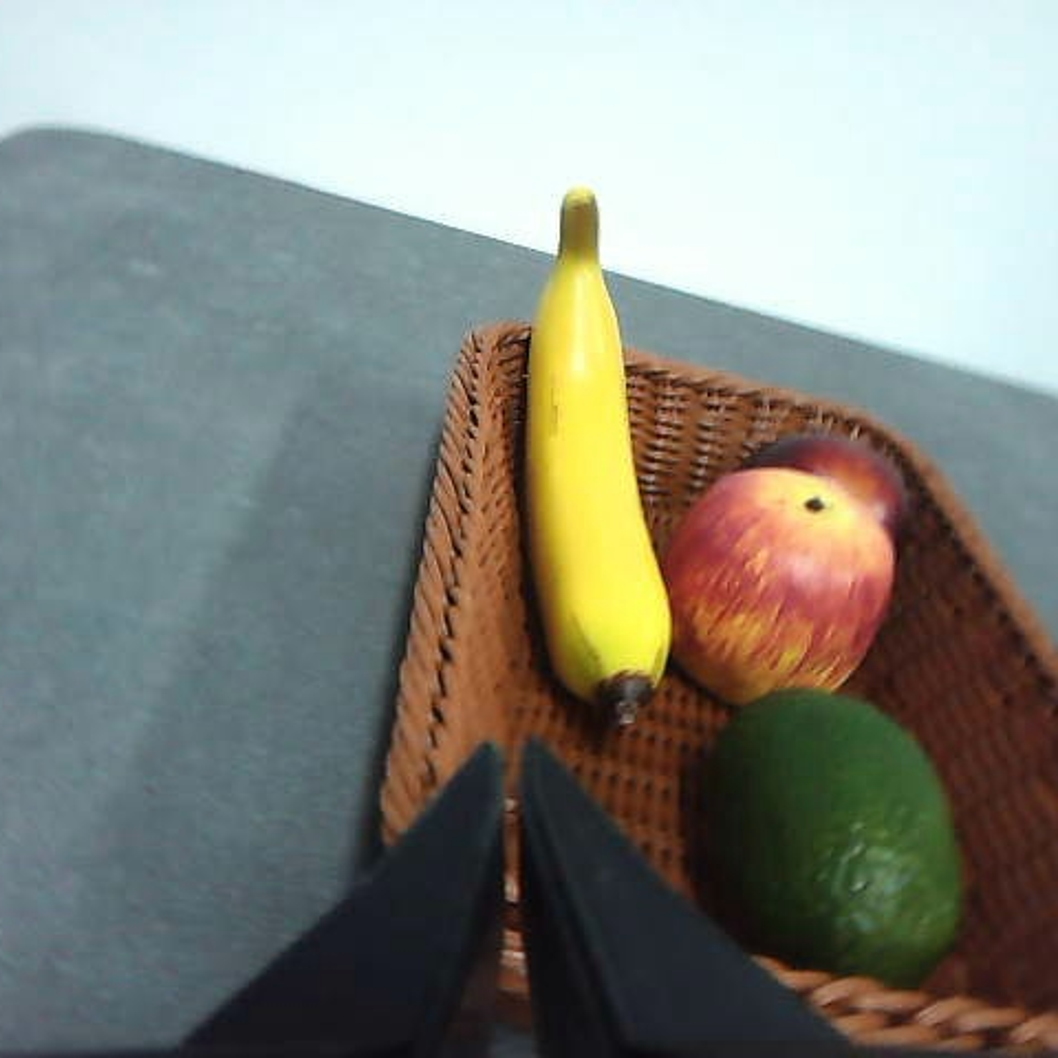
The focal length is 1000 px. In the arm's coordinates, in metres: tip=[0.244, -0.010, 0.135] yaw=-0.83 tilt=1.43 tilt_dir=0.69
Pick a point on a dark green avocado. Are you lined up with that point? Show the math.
Dark green avocado: at (832, 829)
Going straight down, the gripper lands: below the picture
Offset right in the picture ≈ 0.090 m
Offset up in the picture ≈ 0.069 m
Picture right, in the arm's axes = (cos(yaw), sin(yaw)) = (cos(-0.83), sin(-0.83)) = (0.675, -0.738)
Picture up, in the arm's axes = (-sin(yaw), cos(yaw)) = (0.738, 0.675)
Move = offset right · picture right + offset up · picture up = 0.090 · (0.675, -0.738) + 0.069 · (0.738, 0.675) = (0.112, -0.020) m
Goal = tip + move = (0.244, -0.010) + (0.112, -0.020) = (0.356, -0.030) m
Length of the move = √(0.112² + (-0.020)²) = 0.114 m
Lined up (within 0.02 m)? 0.114 ≥ 0.02, so no
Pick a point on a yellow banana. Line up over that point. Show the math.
Yellow banana: at (589, 488)
Going straight down, the gripper lands: below the picture
Offset right in the picture ≈ 0.041 m
Offset up in the picture ≈ 0.198 m
Picture right, in the arm's axes = (cos(yaw), sin(yaw)) = (cos(-0.83), sin(-0.83)) = (0.675, -0.738)
Picture up, in the arm's axes = (-sin(yaw), cos(yaw)) = (0.738, 0.675)
Move = offset right · picture right + offset up · picture up = 0.041 · (0.675, -0.738) + 0.198 · (0.738, 0.675) = (0.174, 0.103) m
Goal = tip + move = (0.244, -0.010) + (0.174, 0.103) = (0.418, 0.093) m
Length of the move = √(0.174² + 0.103²) = 0.202 m
Lined up before the move (within 0.02 m)? 0.202 ≥ 0.02, so no
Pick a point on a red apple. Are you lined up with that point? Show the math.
Red apple: at (781, 578)
Going straight down, the gripper lands: below the picture
Offset right in the picture ≈ 0.095 m
Offset up in the picture ≈ 0.156 m
Picture right, in the arm's axes = (cos(yaw), sin(yaw)) = (cos(-0.83), sin(-0.83)) = (0.675, -0.738)
Picture up, in the arm's axes = (-sin(yaw), cos(yaw)) = (0.738, 0.675)
Move = offset right · picture right + offset up · picture up = 0.095 · (0.675, -0.738) + 0.156 · (0.738, 0.675) = (0.179, 0.035) m
Goal = tip + move = (0.244, -0.010) + (0.179, 0.035) = (0.423, 0.025) m
Length of the move = √(0.179² + 0.035²) = 0.182 m
Lined up (within 0.02 m)? 0.182 ≥ 0.02, so no
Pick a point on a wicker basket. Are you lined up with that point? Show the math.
Wicker basket: at (455, 554)
Going straight down, the gripper lands: below the picture
Offset right in the picture ≈ -0.002 m
Offset up in the picture ≈ 0.133 m
Picture right, in the arm's axes = (cos(yaw), sin(yaw)) = (cos(-0.83), sin(-0.83)) = (0.675, -0.738)
Picture up, in the arm's axes = (-sin(yaw), cos(yaw)) = (0.738, 0.675)
Move = offset right · picture right + offset up · picture up = -0.002 · (0.675, -0.738) + 0.133 · (0.738, 0.675) = (0.097, 0.091) m
Goal = tip + move = (0.244, -0.010) + (0.097, 0.091) = (0.341, 0.081) m
Length of the move = √(0.097² + 0.091²) = 0.133 m
Lined up (within 0.02 m)? 0.133 ≥ 0.02, so no
